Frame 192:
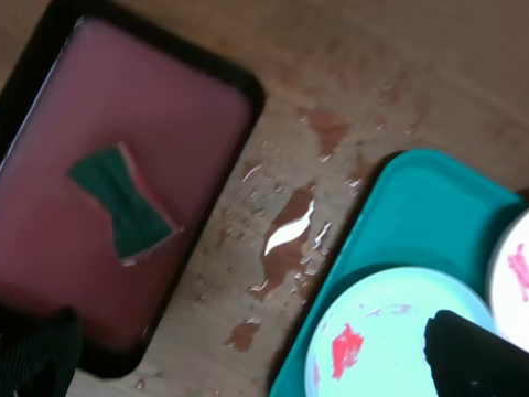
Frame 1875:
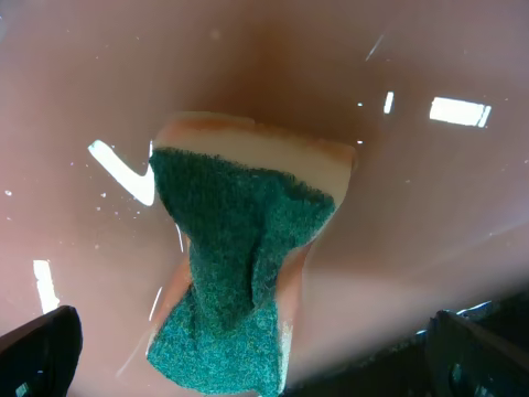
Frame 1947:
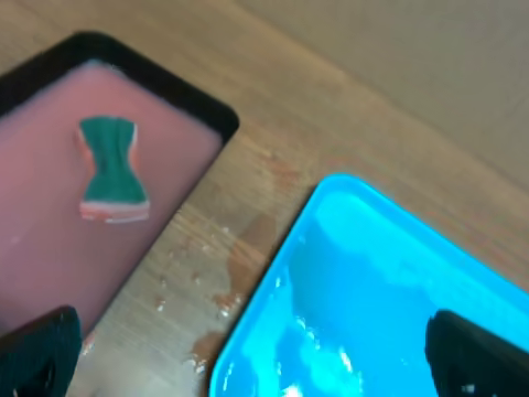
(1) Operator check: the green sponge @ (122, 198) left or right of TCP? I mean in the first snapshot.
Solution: left
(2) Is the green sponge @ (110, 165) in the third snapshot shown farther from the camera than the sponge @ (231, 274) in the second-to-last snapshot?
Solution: Yes
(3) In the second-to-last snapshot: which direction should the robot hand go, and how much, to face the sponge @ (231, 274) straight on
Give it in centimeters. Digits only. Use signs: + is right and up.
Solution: (-0.6, 1.1)
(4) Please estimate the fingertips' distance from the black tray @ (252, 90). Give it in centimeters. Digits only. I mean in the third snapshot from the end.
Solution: 24.9
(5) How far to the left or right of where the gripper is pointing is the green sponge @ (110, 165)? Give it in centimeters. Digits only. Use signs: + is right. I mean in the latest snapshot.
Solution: -11.9
